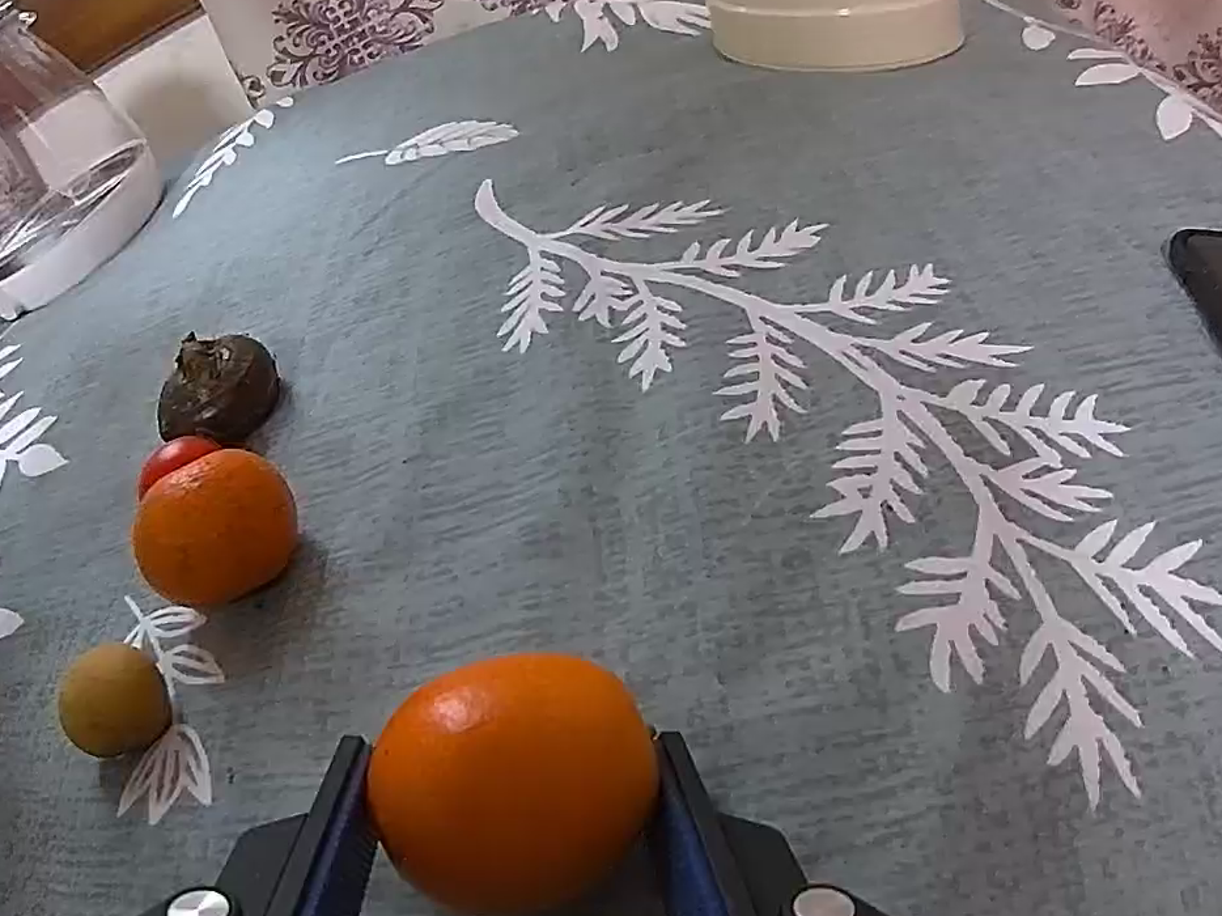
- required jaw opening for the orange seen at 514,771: 3.9 centimeters
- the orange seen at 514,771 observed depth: 9.8 centimeters
